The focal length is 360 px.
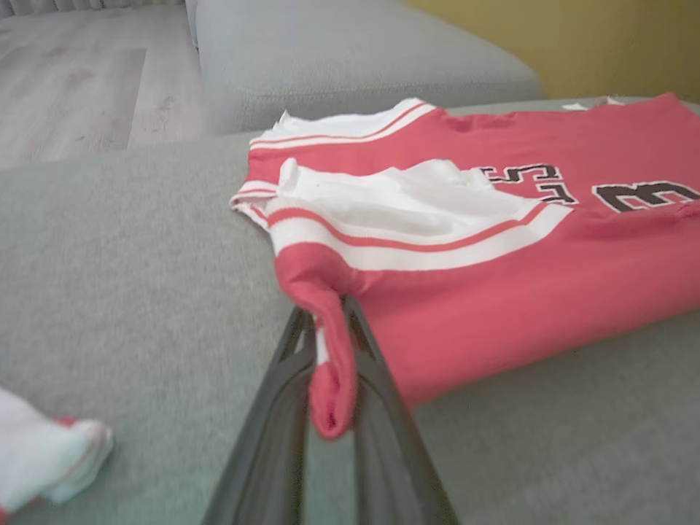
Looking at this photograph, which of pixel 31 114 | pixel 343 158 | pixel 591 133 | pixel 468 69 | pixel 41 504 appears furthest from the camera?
pixel 31 114

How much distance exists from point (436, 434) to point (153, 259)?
0.154m

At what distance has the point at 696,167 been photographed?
0.265m

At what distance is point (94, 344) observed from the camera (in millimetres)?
138

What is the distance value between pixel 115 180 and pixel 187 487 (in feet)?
0.700

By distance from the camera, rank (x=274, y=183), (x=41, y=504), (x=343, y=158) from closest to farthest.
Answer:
(x=41, y=504)
(x=274, y=183)
(x=343, y=158)

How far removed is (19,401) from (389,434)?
132 mm

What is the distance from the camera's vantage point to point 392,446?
63 mm

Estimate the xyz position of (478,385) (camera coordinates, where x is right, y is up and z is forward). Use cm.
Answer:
(5.2, -5.0, 14.6)

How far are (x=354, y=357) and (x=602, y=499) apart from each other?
0.116m

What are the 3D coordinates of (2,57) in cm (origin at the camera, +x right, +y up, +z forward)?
(-172.2, 102.9, 161.8)

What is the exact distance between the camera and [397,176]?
0.214m

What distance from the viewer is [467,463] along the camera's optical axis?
0.125m

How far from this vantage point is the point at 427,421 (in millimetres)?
133

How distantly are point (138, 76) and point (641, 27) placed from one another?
1.668 meters

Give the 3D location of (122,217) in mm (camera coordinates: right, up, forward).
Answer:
(-135, 27, 203)

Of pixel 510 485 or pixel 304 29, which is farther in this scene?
pixel 304 29

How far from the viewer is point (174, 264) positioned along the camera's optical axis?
17.4 cm

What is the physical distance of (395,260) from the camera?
0.494ft

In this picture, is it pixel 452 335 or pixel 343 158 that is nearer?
pixel 452 335

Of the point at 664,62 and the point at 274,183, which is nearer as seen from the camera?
the point at 274,183

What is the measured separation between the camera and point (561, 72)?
660 mm

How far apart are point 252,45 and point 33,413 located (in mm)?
639
